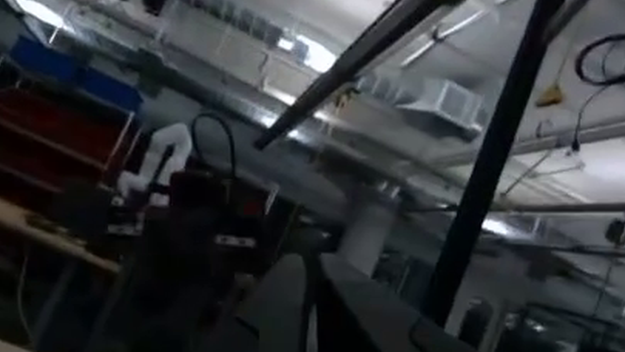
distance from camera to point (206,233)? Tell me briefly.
Roughly 1.8 feet.
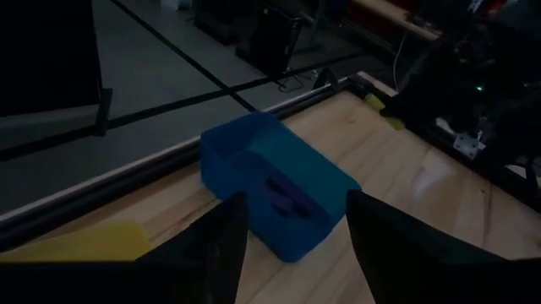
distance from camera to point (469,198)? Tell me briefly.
Roughly 1.7 feet.
